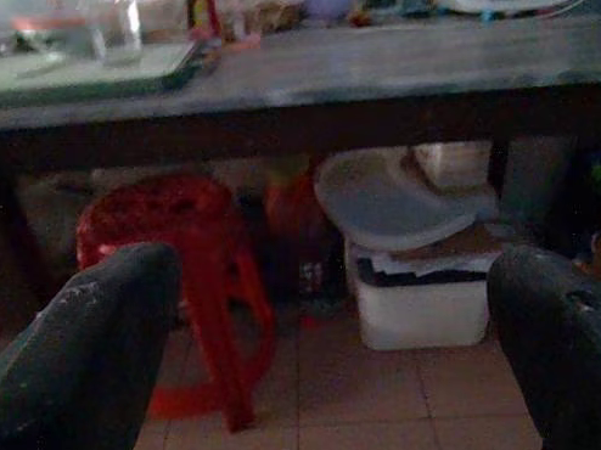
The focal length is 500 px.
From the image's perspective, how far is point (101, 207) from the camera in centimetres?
87.1

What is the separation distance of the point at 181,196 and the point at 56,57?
0.288 m

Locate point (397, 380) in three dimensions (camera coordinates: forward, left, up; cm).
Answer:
(102.8, -20.4, -32.7)

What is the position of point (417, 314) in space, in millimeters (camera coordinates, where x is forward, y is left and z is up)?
(1017, -244, -185)

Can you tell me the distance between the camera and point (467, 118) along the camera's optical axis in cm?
59.2

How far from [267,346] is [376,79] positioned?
2.038ft

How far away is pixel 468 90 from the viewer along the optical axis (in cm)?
56.9

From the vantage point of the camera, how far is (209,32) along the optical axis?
82.4 cm

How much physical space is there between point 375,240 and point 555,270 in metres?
0.924

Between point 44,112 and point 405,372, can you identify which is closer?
point 44,112

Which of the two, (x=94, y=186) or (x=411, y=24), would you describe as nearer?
(x=411, y=24)

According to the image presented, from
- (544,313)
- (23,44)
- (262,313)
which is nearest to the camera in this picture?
(544,313)

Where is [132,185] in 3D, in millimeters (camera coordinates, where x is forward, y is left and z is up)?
(927, 315, 74)

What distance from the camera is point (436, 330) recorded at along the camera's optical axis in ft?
3.444

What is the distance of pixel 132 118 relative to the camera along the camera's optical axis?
572 millimetres

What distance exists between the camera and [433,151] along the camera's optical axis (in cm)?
115.3

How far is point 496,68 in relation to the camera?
602 mm

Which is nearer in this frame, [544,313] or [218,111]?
[544,313]

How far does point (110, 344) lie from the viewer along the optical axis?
0.067 m

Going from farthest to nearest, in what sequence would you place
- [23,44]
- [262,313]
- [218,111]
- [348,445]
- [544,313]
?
[262,313] > [348,445] > [23,44] > [218,111] > [544,313]

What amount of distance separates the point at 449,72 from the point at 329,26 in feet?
1.208

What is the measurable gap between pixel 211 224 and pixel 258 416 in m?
0.425
